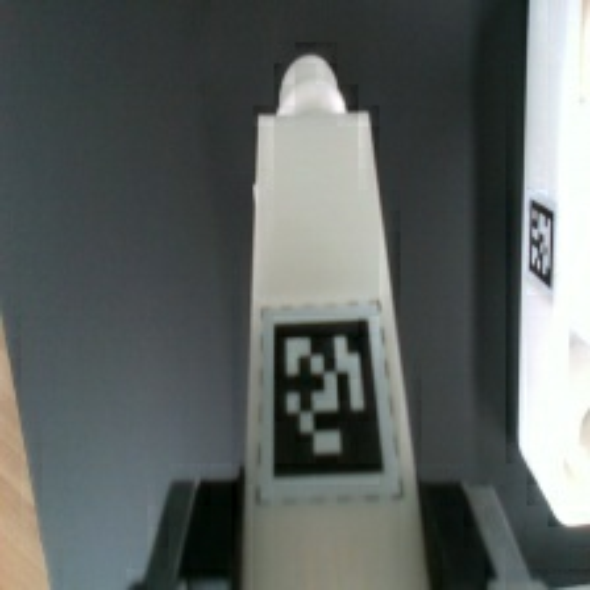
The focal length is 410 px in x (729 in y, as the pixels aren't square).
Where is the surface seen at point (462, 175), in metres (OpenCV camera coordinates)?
(0.080, -0.032, 0.206)

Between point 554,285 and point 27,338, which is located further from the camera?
point 27,338

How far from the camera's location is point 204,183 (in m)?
0.209

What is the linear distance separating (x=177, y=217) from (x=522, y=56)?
17.3 centimetres

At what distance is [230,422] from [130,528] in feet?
0.231

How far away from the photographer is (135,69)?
201 millimetres

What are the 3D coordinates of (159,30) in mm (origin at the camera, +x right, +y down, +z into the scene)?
(-66, -69, 198)

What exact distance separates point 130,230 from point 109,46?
0.166 ft

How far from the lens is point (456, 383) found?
223 millimetres

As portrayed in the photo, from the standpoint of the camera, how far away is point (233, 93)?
202 mm

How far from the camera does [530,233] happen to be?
200 mm

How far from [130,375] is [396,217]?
0.149 m

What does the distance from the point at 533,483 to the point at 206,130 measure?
0.673 ft

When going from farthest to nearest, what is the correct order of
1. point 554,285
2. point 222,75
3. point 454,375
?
point 454,375, point 222,75, point 554,285

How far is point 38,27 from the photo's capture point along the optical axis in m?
0.199

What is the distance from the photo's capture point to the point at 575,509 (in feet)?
0.647

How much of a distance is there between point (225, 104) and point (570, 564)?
23.9 centimetres

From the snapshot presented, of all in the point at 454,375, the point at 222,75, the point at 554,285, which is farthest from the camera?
the point at 454,375

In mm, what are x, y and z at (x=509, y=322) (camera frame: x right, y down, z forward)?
(109, 9, 217)

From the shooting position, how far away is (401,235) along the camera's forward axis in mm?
211

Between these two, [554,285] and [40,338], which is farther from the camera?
[40,338]

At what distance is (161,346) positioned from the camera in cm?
22.3
